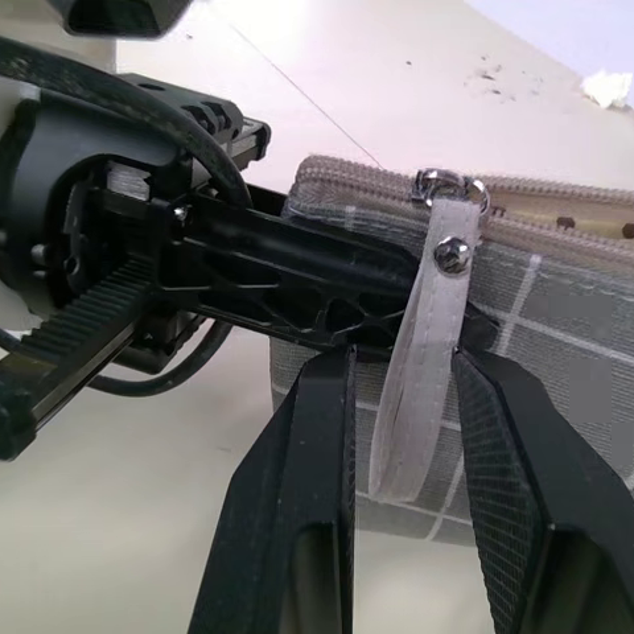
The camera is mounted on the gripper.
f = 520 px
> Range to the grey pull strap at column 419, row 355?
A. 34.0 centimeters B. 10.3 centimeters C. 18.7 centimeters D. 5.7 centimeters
B. 10.3 centimeters
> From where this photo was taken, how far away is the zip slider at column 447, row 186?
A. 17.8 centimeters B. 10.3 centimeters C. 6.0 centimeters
B. 10.3 centimeters
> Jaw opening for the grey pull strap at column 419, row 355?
1.1 centimeters.
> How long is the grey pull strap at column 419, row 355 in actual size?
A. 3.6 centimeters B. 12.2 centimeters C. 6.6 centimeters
C. 6.6 centimeters
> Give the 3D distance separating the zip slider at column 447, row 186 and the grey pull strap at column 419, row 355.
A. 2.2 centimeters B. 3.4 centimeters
B. 3.4 centimeters
